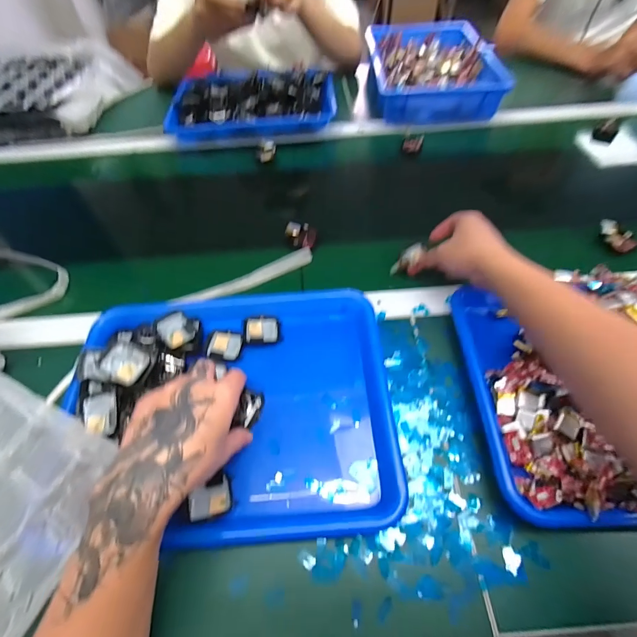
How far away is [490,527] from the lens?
0.305 metres

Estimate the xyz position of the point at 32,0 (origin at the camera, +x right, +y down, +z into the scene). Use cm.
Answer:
(-135.1, -150.1, 161.0)

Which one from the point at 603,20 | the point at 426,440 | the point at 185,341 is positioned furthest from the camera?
the point at 603,20

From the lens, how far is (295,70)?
801 millimetres

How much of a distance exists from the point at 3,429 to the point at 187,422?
0.183 metres

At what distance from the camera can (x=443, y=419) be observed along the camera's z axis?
355 millimetres

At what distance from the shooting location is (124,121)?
2.449 ft

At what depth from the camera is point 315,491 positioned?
322 mm

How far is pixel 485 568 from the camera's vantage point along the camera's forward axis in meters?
0.288

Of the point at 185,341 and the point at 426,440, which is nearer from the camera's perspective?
the point at 426,440

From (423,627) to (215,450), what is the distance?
0.216 metres

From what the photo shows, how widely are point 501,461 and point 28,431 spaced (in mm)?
414

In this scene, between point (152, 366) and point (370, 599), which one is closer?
point (370, 599)

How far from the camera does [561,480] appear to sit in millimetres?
292

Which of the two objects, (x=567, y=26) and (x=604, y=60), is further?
(x=567, y=26)

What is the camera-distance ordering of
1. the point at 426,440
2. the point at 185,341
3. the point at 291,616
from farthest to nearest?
1. the point at 185,341
2. the point at 426,440
3. the point at 291,616

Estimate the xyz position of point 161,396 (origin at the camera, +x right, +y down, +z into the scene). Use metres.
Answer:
(-0.127, 0.063, 0.275)

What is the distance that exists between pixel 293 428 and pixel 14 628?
260 mm

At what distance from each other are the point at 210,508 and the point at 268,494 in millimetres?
53

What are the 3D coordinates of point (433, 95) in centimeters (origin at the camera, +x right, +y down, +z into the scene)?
(21.5, -41.6, 63.5)

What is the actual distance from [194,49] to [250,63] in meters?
0.201

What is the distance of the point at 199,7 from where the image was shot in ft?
1.921

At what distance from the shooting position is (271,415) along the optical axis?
361mm
